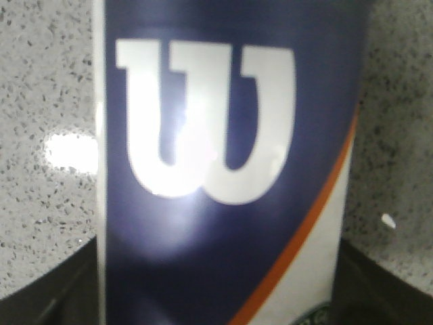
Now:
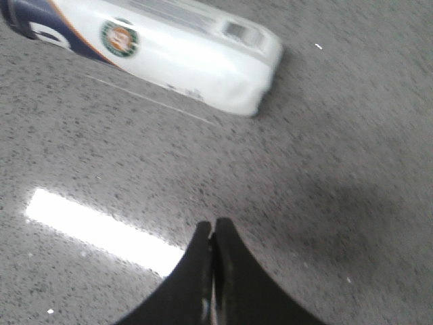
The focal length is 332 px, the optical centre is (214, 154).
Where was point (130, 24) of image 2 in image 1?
out of view
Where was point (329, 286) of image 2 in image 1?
out of view
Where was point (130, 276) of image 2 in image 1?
out of view
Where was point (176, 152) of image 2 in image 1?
[52, 215]
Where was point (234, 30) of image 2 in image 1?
out of view
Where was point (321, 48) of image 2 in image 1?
out of view
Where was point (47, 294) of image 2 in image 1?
out of view
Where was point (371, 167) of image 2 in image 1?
out of view
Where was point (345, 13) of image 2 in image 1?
out of view
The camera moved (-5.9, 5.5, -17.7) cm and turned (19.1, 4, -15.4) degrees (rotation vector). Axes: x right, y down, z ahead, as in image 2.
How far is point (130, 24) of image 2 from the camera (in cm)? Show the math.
In image 1: out of view, so can't triangulate
Estimated depth ≈ 24.7 cm
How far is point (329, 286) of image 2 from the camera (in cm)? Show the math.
In image 1: out of view, so can't triangulate
Estimated depth ≈ 29.5 cm
